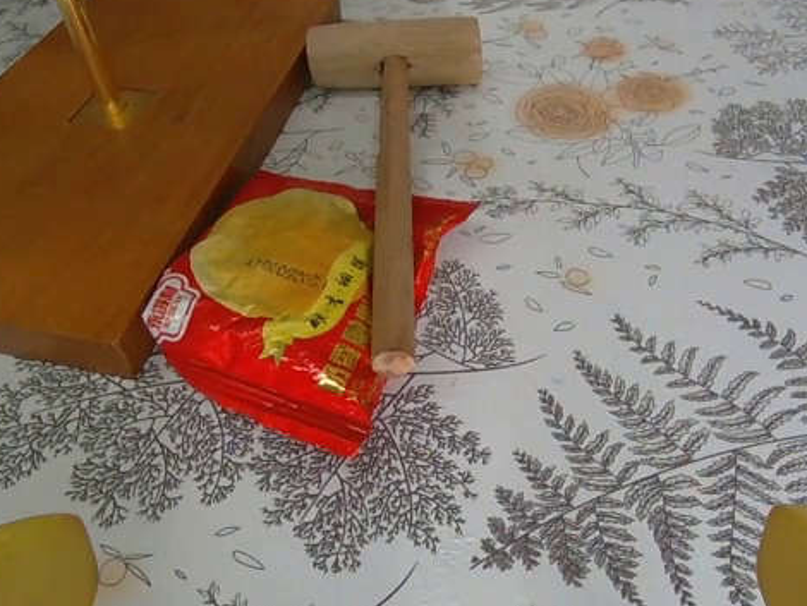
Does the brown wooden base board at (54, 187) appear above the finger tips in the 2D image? yes
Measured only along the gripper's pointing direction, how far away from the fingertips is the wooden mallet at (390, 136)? about 17.1cm
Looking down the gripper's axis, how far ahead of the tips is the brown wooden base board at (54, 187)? about 15.6cm
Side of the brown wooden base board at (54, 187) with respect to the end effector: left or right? left
